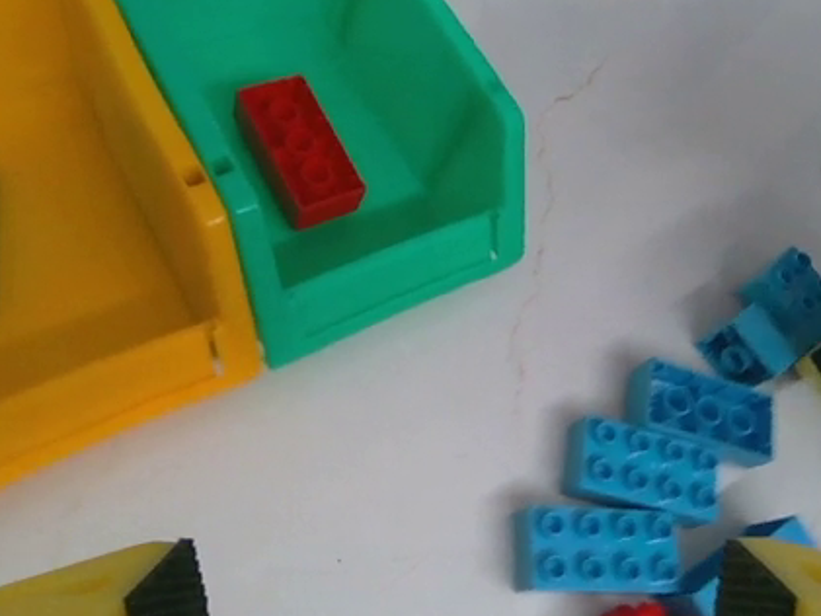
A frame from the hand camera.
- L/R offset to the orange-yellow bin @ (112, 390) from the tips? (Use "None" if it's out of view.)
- 11.1 cm to the left
